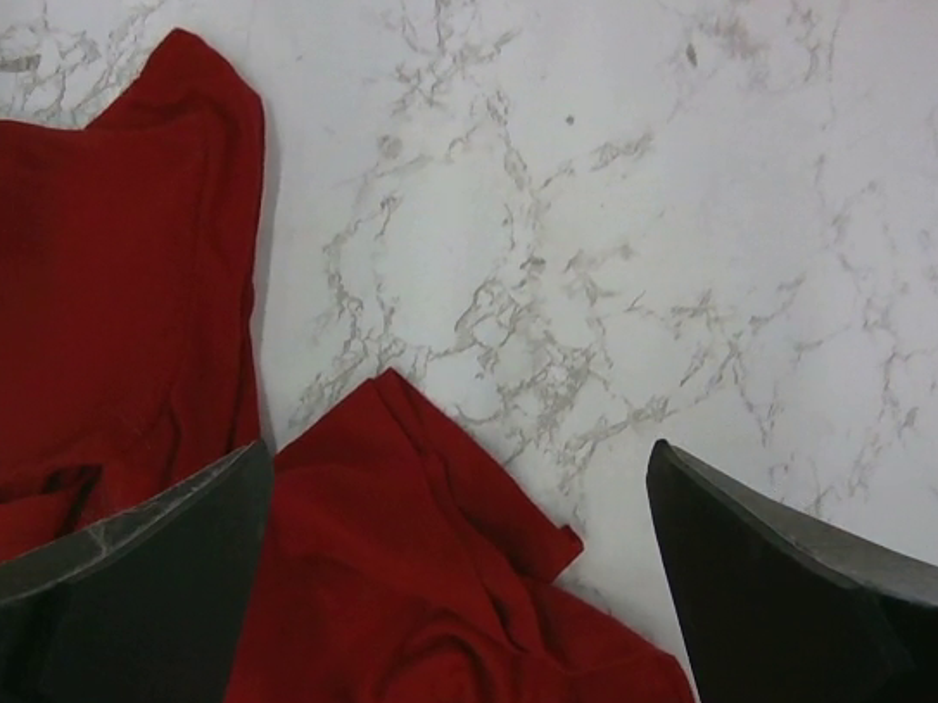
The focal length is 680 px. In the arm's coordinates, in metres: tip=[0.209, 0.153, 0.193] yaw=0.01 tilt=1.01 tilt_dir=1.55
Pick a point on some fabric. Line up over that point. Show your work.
Fabric: pixel (85, 254)
Spot straight below the gripper: (441, 464)
Error right in the image ≈ -0.172 m
Error up in the image ≈ 0.101 m
Image right, in the arm's axes = (cos(yaw), sin(yaw)) = (cos(0.01), sin(0.01)) = (1.000, 0.010)
Image up, in the arm's axes = (-sin(yaw), cos(yaw)) = (-0.010, 1.000)
Move = error right × image right + error up × image up = -0.172 × (1.000, 0.010) + 0.101 × (-0.010, 1.000) = (-0.173, 0.099) m
New position = tip + move = (0.209, 0.153) + (-0.173, 0.099) = (0.036, 0.252) m
Length of the move = √((-0.173)² + 0.099²) = 0.199 m
Already lined up (within 0.02 m)? 0.199 ≥ 0.02, so no
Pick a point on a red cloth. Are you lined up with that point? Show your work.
Red cloth: pixel (411, 646)
Spot straight below the gripper: (441, 464)
Error right in the image ≈ -0.013 m
Error up in the image ≈ -0.084 m
Image right, in the arm's axes = (cos(yaw), sin(yaw)) = (cos(0.01), sin(0.01)) = (1.000, 0.010)
Image up, in the arm's axes = (-sin(yaw), cos(yaw)) = (-0.010, 1.000)
Move = error right × image right + error up × image up = -0.013 × (1.000, 0.010) + (-0.084) × (-0.010, 1.000) = (-0.012, -0.084) m
New position = tip + move = (0.209, 0.153) + (-0.012, -0.084) = (0.197, 0.069) m
Length of the move = √((-0.012)² + (-0.084)²) = 0.085 m
Lined up (within 0.02 m)? 0.085 ≥ 0.02, so no
